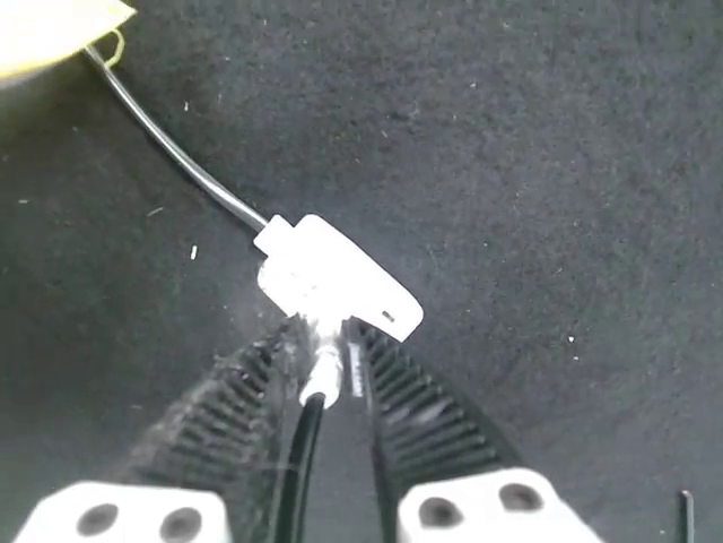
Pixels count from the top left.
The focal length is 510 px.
Point <649, 154> has a depth from the camera of 6.7 inches.
Point <196, 100> has a depth from the camera of 5.9 inches.
Point <606, 496> has a depth from the camera of 8.8 inches.
